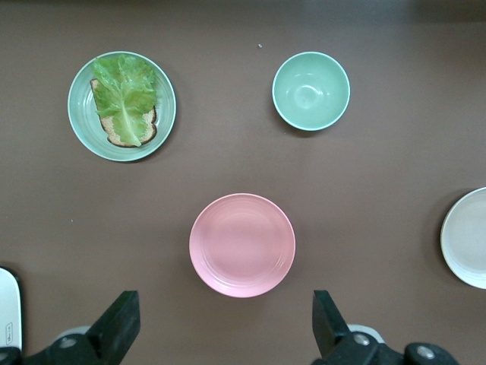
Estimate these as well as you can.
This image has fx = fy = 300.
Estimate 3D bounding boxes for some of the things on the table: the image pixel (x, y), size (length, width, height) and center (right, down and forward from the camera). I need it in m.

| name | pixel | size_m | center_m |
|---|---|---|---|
| green bowl | [310, 91] | [0.133, 0.132, 0.038] | [0.122, -0.165, 0.540] |
| green plate | [85, 122] | [0.202, 0.198, 0.019] | [-0.225, -0.142, 0.556] |
| pink plate | [242, 245] | [0.194, 0.191, 0.019] | [-0.002, 0.119, 0.563] |

